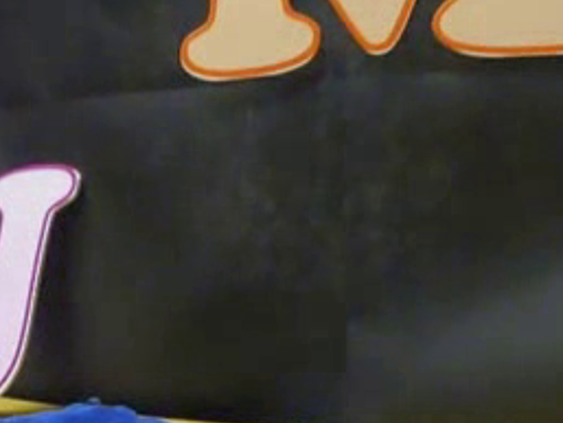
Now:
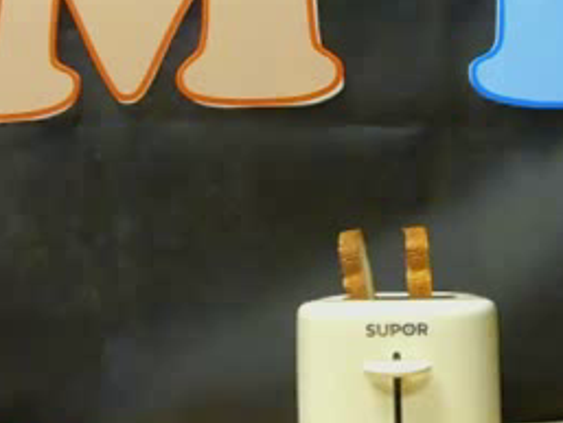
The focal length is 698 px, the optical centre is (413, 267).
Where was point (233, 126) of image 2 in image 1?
[498, 78]
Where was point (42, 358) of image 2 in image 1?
[282, 343]
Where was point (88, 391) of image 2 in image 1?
[329, 379]
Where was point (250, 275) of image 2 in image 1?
[521, 246]
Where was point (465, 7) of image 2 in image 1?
out of view
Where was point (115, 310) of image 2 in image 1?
[369, 289]
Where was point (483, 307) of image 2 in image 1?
out of view
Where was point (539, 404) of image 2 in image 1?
out of view
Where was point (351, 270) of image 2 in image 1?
out of view
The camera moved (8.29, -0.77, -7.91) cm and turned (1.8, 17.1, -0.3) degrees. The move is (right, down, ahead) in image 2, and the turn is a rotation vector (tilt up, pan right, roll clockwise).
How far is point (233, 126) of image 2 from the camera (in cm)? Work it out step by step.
In image 1: (498, 78)
Lens distortion: too large to triangulate
Estimated depth ≈ 66.8 cm
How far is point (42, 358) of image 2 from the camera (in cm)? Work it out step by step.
In image 1: (282, 343)
Lens distortion: too large to triangulate
Estimated depth ≈ 67.6 cm
